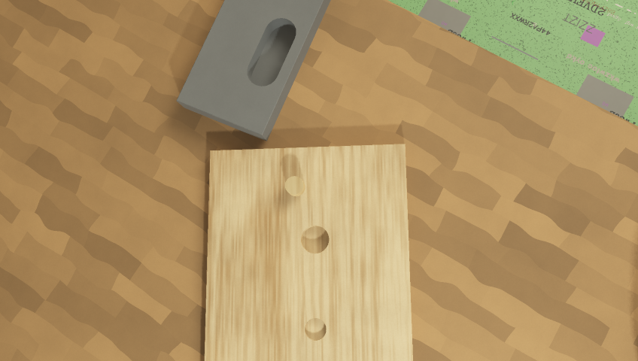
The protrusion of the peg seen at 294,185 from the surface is 1.1 cm.
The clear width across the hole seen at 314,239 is 2.3 cm.
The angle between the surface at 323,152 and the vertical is 90°.
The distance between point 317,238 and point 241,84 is 14.1 cm.
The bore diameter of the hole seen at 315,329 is 1.7 cm.
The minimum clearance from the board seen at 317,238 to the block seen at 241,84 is 0.9 cm.
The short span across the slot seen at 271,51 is 2.7 cm.
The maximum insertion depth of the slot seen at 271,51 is 1.6 cm.
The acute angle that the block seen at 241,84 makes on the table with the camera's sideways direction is 66°.
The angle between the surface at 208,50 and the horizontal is 0°.
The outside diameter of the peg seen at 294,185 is 1.5 cm.
